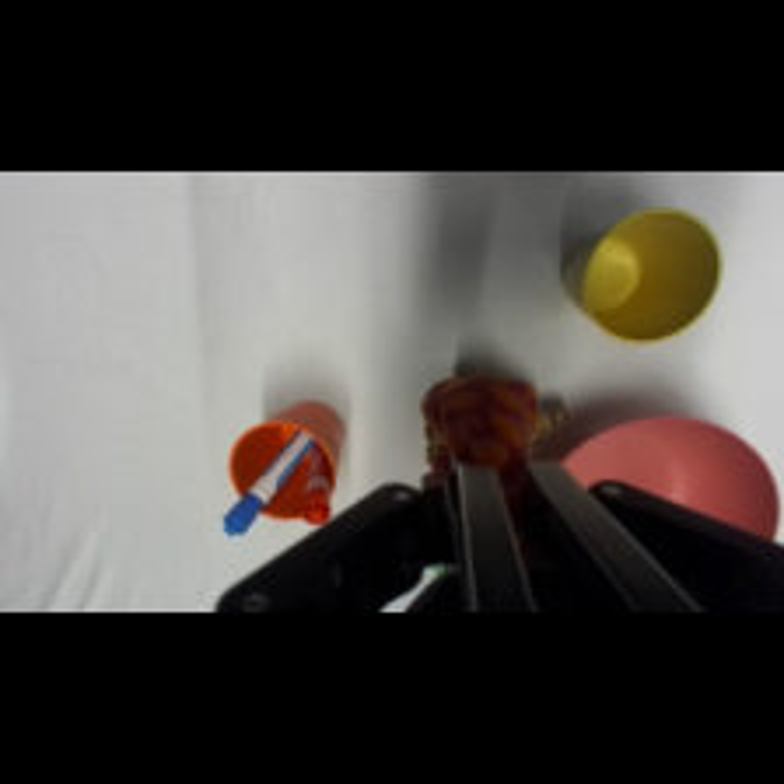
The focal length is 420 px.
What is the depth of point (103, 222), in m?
0.345
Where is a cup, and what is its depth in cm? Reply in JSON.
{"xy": [652, 274], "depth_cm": 30.6}
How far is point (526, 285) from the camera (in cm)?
33.4
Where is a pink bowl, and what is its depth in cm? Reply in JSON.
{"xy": [701, 467], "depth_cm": 34.2}
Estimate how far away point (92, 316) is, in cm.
36.8
